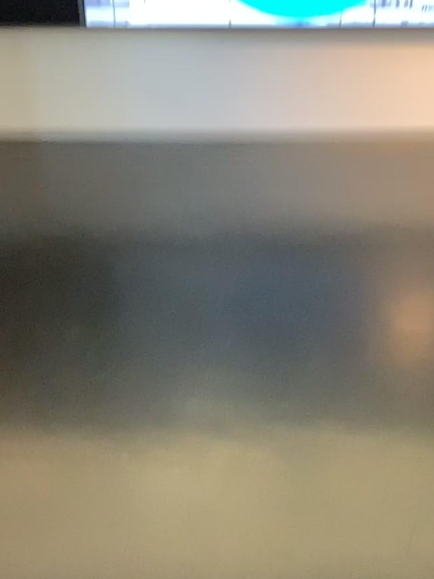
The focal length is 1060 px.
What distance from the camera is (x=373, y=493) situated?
4378 mm

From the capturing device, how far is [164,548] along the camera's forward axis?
410cm

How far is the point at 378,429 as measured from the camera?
4836 mm

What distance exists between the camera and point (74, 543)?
4.15 metres
